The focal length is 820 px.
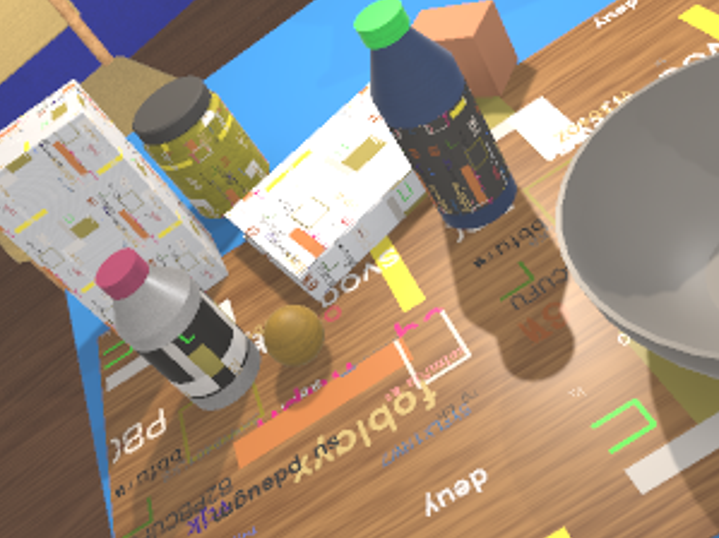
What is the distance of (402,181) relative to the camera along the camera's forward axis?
0.573 m

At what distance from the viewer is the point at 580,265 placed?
41.2 cm

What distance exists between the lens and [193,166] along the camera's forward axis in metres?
0.649

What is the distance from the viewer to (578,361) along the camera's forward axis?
1.473 feet

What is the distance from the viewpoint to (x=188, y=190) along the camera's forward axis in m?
0.672

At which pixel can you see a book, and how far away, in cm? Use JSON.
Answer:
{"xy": [330, 198], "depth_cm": 59.6}

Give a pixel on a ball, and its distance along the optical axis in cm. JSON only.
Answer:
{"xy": [294, 335], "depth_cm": 51.5}

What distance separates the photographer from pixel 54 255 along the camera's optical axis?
0.576 meters

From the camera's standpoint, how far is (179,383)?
53.4 centimetres

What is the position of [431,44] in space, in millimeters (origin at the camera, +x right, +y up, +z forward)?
(42, 133, 475)

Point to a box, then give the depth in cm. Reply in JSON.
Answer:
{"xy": [82, 198], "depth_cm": 56.0}

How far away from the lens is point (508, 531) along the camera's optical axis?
408 mm

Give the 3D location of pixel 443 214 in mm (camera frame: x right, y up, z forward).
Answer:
(56, 37, 553)
